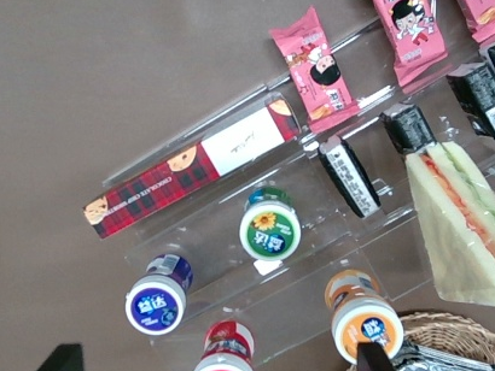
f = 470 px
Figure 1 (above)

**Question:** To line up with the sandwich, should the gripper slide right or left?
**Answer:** right

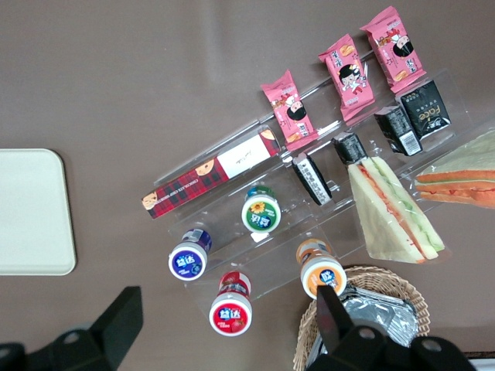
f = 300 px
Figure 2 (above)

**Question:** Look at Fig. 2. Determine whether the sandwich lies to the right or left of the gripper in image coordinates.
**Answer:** right

